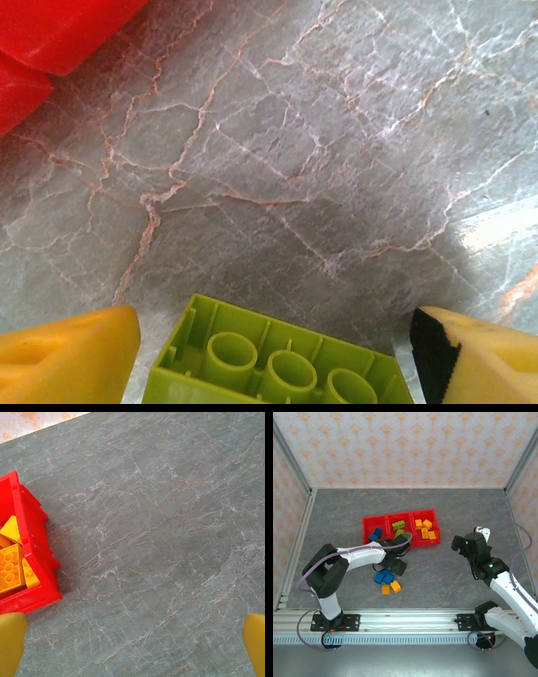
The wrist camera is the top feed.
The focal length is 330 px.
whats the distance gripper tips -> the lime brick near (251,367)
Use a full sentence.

The separation between the fingertips and the lime brick near (251,367) measures 19 millimeters.

